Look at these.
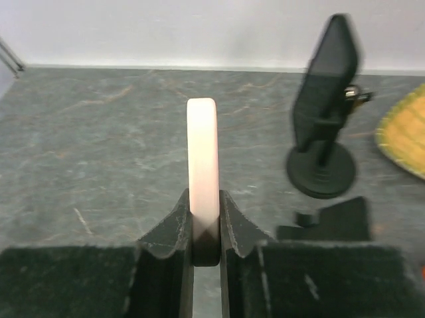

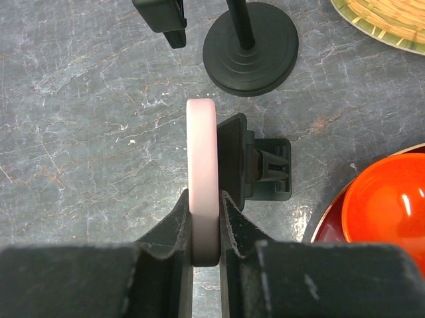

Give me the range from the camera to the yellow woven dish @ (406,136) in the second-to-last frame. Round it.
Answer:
Roughly 0.43 m from the viewpoint.
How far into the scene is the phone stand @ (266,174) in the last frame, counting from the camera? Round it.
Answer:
That's 0.21 m.
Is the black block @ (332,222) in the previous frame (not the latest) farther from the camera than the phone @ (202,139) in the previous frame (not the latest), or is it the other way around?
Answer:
The black block is the more distant one.
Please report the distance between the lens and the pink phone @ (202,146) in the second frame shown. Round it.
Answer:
Approximately 0.10 m.
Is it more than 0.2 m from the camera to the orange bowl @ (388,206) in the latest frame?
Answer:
Yep.
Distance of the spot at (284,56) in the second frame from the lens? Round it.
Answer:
0.29 m from the camera.
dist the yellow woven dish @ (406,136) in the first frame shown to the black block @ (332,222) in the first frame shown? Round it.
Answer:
roughly 0.27 m
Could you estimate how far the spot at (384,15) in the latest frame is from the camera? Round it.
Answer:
Depth: 0.27 m.
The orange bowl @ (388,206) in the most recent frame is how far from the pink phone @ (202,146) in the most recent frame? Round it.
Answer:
0.22 m or so.
